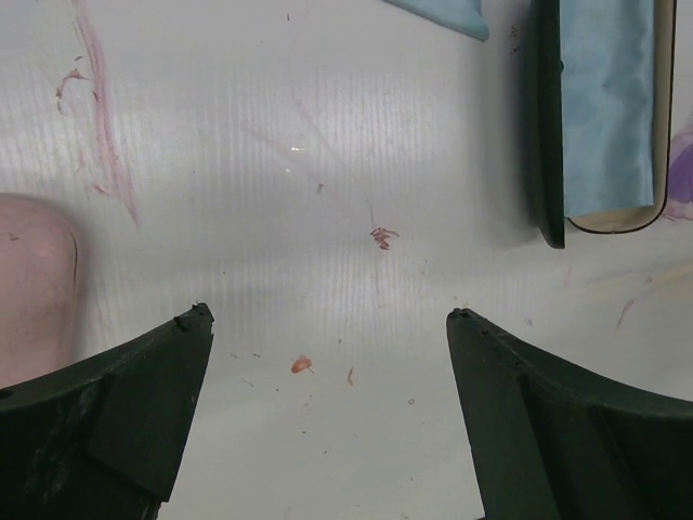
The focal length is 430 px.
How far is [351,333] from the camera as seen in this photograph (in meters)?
0.267

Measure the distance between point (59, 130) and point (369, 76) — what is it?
160 mm

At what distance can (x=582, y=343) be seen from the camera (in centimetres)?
33.7

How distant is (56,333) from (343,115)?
0.586ft

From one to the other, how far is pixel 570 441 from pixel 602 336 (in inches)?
12.68

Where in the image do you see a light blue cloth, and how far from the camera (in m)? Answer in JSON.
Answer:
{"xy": [612, 98], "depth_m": 0.272}

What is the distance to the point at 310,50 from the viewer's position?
227 millimetres

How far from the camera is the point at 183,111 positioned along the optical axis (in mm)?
212

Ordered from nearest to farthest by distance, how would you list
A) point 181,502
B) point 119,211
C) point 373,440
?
point 119,211 → point 181,502 → point 373,440

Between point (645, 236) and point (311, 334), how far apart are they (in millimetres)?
282

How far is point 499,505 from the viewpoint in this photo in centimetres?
10.3

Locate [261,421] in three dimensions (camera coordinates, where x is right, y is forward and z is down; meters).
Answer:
(-0.054, 0.258, 0.096)

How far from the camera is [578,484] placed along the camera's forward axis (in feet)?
0.224

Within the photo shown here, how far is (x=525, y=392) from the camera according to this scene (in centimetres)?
8.8

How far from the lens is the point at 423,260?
274 mm

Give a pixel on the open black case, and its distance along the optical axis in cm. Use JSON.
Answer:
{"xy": [550, 141], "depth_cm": 23.5}

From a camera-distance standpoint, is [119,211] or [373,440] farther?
[373,440]

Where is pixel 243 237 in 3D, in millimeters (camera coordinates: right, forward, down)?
(-59, 234, -15)

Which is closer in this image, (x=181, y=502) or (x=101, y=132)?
(x=101, y=132)
